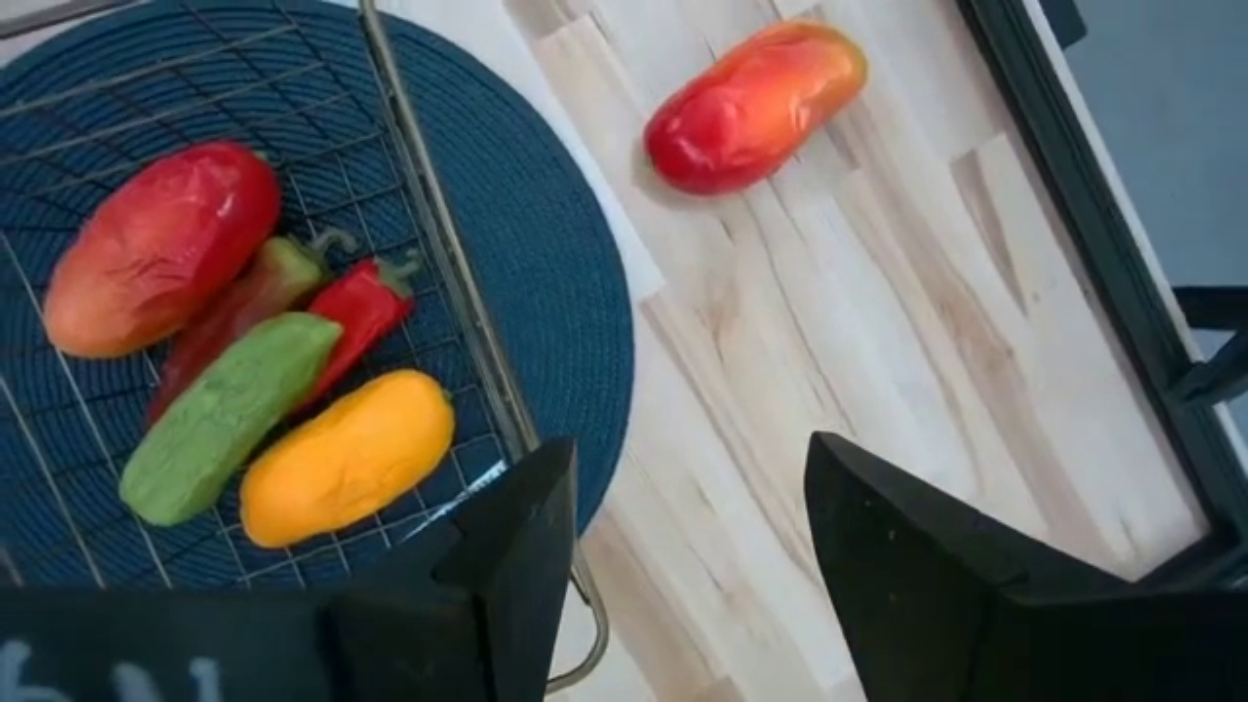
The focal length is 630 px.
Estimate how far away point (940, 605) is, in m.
0.066
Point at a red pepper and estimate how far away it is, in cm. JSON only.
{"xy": [359, 322], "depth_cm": 30.1}
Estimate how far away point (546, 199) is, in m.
0.343
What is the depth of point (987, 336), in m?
0.379
